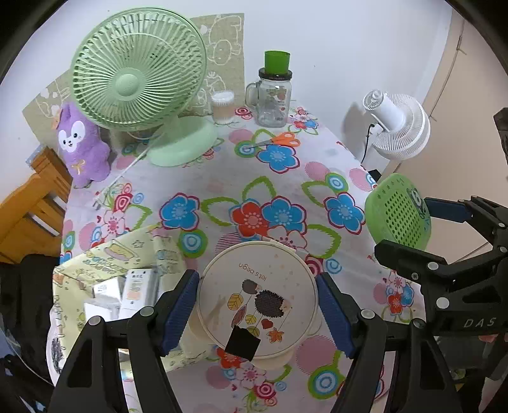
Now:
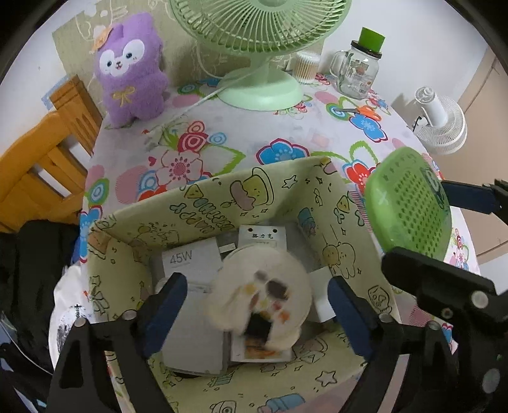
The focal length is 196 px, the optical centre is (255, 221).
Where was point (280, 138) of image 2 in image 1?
[179, 192]
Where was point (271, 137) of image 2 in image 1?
[174, 191]
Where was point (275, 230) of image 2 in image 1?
[144, 272]
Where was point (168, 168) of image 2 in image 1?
[107, 224]
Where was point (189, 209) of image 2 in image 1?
[92, 262]
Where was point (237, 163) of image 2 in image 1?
[144, 220]
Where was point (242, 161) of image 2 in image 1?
[148, 218]
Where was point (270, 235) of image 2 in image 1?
[141, 276]
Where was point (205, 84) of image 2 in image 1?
[141, 143]
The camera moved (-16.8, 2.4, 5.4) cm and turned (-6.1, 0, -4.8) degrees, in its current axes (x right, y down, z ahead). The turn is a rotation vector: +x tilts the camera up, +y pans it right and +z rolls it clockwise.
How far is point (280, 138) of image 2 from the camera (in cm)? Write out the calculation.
Match in image 1: (179, 192)
Lens distortion: too large to triangulate
Depth ≈ 27.2 cm
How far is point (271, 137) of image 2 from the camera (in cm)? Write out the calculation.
Match in image 1: (174, 191)
Lens distortion: too large to triangulate
Depth ≈ 27.3 cm
